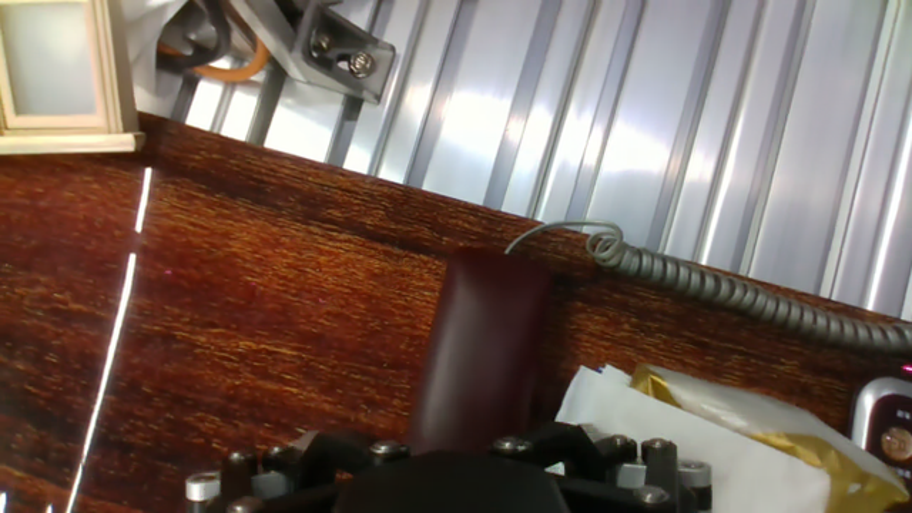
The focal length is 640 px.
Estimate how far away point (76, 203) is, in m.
0.305
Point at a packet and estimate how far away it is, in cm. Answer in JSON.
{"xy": [727, 419], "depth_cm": 21.4}
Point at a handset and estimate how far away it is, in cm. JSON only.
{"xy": [482, 349], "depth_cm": 27.1}
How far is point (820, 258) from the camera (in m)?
0.301
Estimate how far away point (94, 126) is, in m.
0.287
